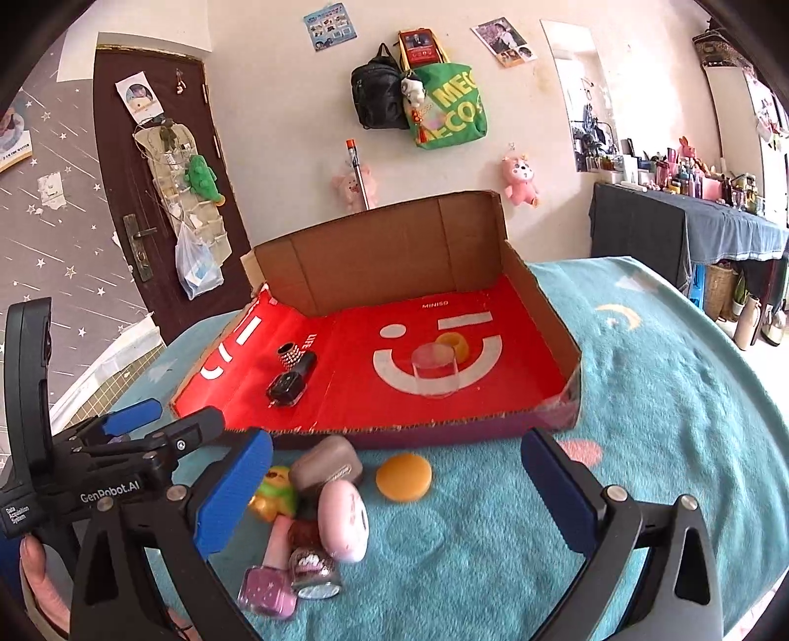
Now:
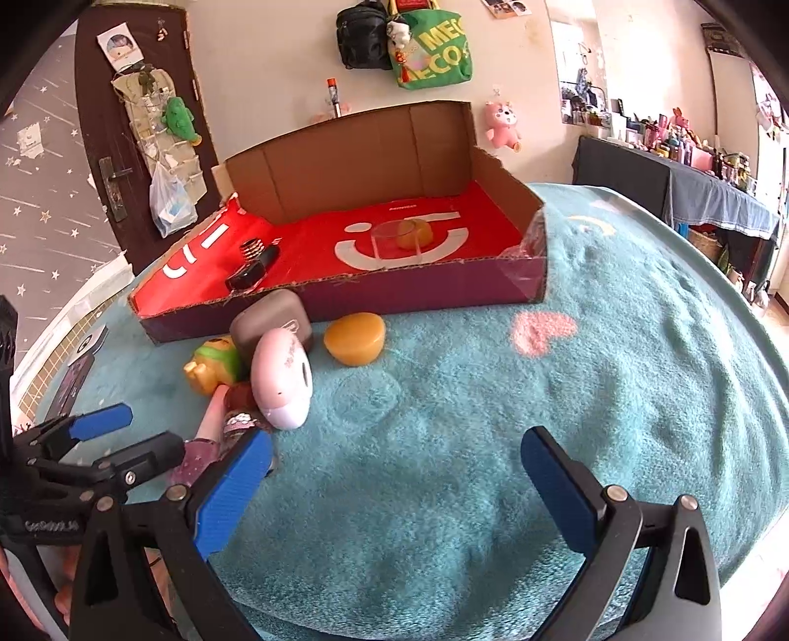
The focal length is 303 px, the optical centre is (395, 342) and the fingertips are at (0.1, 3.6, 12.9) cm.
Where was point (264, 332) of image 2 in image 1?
[323, 481]
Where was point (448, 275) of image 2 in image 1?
[489, 425]
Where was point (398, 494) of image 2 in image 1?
[445, 615]
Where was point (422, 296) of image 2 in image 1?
[464, 437]
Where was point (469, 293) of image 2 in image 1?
[506, 432]
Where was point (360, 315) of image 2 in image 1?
[408, 458]
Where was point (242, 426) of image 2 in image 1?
[312, 568]
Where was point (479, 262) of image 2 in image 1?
[517, 415]
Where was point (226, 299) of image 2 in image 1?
[277, 432]
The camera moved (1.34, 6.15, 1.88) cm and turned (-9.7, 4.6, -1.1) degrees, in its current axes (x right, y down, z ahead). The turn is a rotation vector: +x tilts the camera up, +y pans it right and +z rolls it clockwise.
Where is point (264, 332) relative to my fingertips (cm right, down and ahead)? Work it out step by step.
In image 1: (323, 481)
Lens distortion: too large to triangulate
Estimated depth ≈ 16.4 cm
Right of the camera ≈ -7.6 cm
Down from the camera ≈ -0.6 cm
Offset = (right, down, depth) - fingertips = (-7.6, -0.6, 16.4) - (0.1, 3.6, 12.9) = (-7.7, -4.2, 3.5) cm
Would closing now pinch that exact spot? no
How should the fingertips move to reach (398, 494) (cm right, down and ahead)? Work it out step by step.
In image 1: (445, 615)
Lens distortion: too large to triangulate
Estimated depth ≈ 11.8 cm
Right of the camera ≈ 0.1 cm
Down from the camera ≈ 6.5 cm
Offset = (right, down, depth) - fingertips = (0.1, 6.5, 11.8) - (0.1, 3.6, 12.9) = (0.0, 2.9, -1.1) cm
Would closing now pinch that exact spot? no
